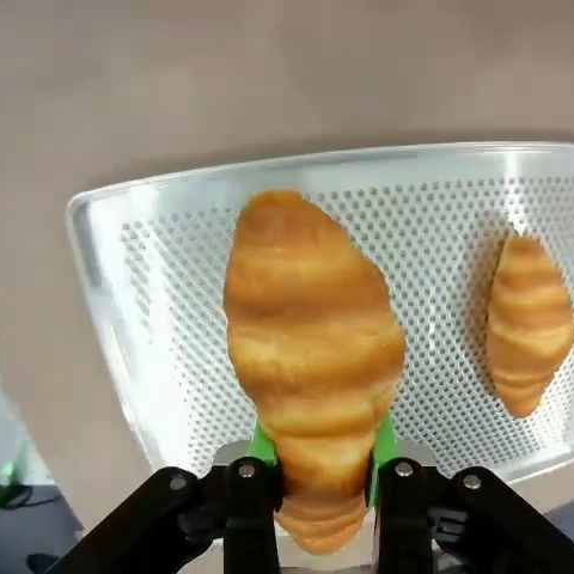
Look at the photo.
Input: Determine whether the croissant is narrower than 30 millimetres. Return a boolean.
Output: false
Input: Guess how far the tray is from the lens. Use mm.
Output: 275 millimetres
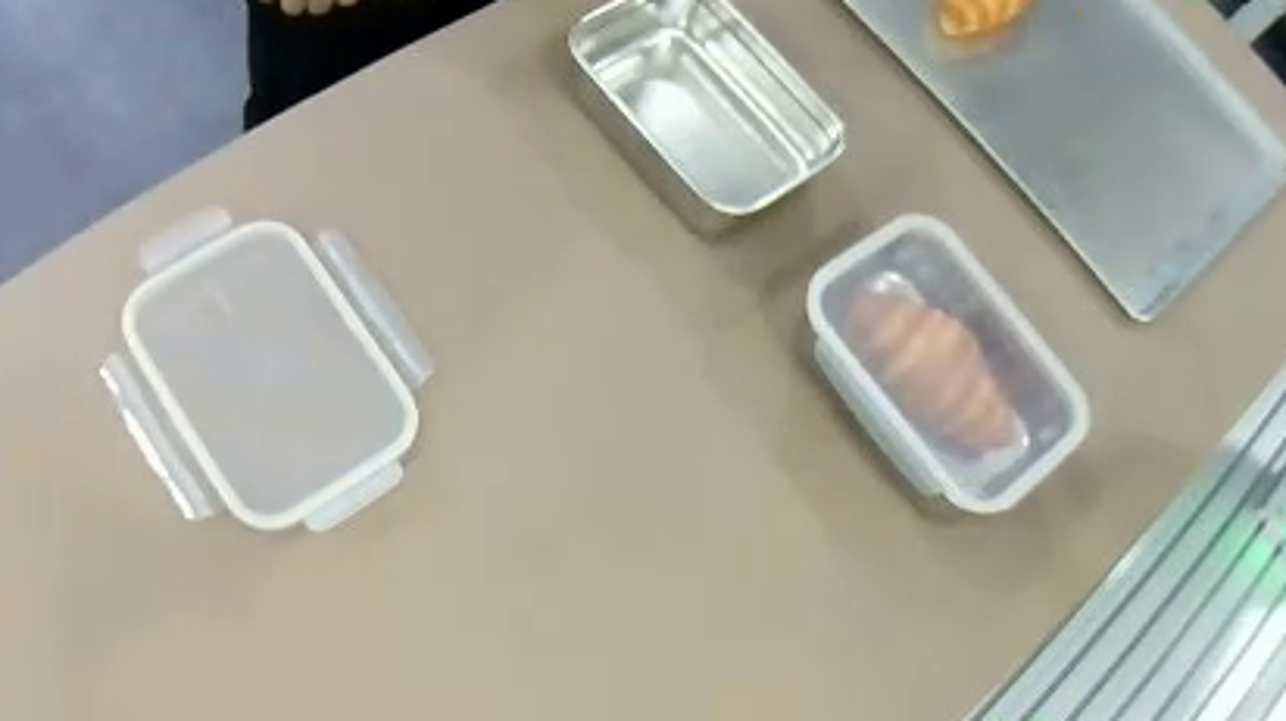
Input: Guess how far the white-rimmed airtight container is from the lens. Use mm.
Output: 743 millimetres
